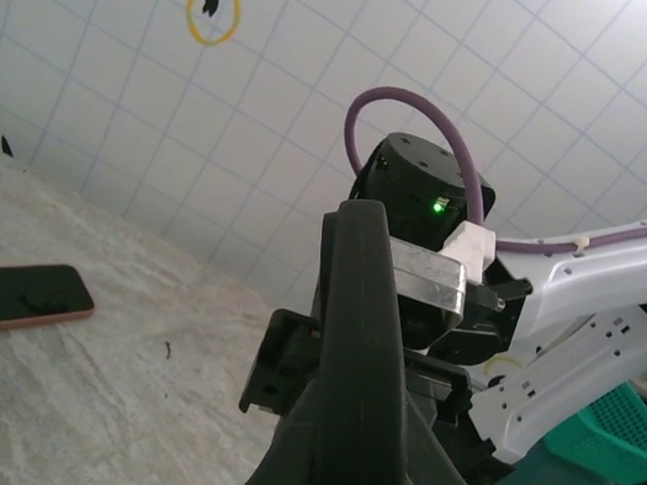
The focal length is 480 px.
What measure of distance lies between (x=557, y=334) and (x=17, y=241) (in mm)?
719

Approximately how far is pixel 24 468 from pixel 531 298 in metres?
0.40

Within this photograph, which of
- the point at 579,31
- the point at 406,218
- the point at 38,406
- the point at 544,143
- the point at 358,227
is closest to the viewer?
the point at 358,227

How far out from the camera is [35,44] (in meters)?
0.65

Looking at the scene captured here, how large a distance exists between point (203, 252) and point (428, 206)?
0.59 metres

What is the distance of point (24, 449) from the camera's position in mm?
391

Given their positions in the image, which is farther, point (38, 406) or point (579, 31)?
point (579, 31)

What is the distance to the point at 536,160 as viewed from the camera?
0.68 meters

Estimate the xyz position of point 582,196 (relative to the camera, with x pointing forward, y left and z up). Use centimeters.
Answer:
(70.5, -39.0, 7.0)

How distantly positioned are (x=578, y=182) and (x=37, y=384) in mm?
715

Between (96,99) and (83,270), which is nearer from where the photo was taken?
(83,270)

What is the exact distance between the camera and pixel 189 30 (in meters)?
0.63

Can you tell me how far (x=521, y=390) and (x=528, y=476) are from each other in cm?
35.9

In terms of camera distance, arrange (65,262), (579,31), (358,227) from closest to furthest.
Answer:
(358,227), (65,262), (579,31)

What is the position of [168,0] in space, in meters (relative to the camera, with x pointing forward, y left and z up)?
(0.617, 0.197, 0.308)

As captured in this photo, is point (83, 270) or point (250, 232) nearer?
point (83, 270)

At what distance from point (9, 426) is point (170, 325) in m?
0.20

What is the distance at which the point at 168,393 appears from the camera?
19.80 inches

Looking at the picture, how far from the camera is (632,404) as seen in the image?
889 mm

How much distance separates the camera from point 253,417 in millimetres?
538

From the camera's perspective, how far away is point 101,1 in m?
0.62

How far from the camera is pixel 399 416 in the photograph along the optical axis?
65 mm

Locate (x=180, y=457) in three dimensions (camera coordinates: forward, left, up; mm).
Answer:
(456, 133, -200)
